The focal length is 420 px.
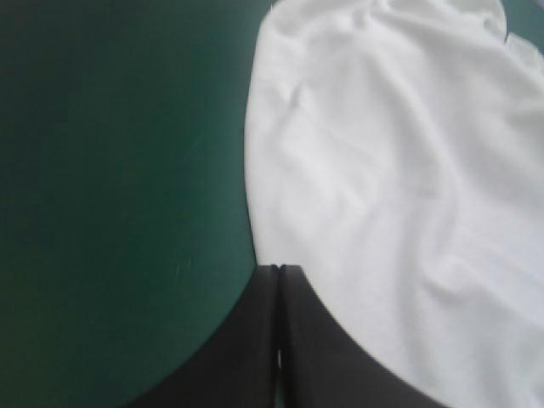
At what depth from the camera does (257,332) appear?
8.3cm

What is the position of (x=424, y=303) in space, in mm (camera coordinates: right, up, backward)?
(79, -61, -218)

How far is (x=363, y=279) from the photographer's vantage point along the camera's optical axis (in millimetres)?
229

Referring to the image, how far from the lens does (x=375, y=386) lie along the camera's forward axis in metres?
0.06

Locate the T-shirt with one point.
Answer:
(390, 169)

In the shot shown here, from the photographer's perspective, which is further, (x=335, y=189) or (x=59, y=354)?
(x=335, y=189)

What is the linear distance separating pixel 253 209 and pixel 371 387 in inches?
7.78

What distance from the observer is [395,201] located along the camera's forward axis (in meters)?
0.27

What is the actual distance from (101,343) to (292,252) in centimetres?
10.5

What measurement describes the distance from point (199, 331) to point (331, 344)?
0.13m

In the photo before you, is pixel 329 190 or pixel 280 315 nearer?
pixel 280 315

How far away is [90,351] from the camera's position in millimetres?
188

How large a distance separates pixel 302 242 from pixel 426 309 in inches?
2.88

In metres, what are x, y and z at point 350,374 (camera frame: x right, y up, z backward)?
(0.013, -0.031, -0.068)

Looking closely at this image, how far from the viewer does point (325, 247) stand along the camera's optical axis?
24.1cm

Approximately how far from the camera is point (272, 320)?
0.297ft

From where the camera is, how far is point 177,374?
6.9 centimetres

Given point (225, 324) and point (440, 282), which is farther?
point (440, 282)
